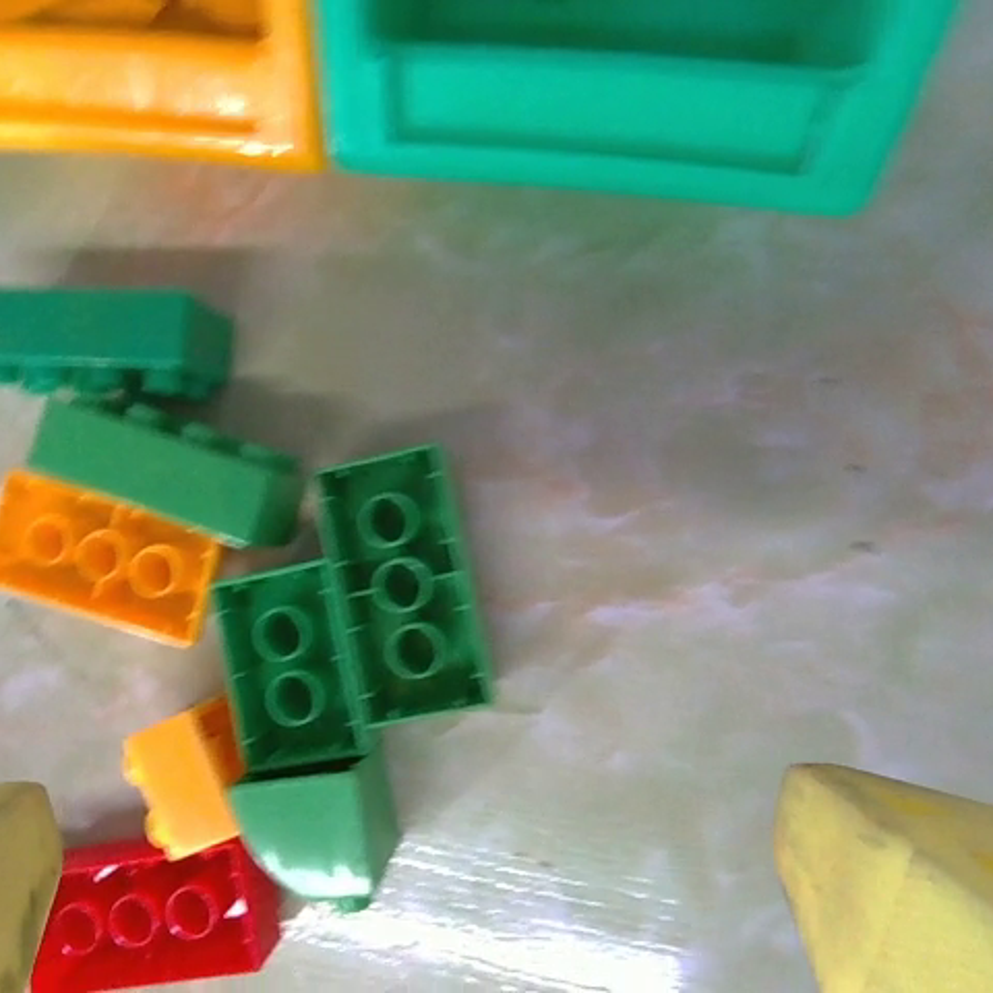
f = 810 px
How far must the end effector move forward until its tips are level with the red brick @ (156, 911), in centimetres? approx. 7.0 centimetres
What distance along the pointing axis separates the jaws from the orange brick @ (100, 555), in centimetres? approx. 11.7 centimetres
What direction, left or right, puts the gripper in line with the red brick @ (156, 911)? left
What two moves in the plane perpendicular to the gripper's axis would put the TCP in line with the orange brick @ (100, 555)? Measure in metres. 0.081 metres left, 0.031 metres down
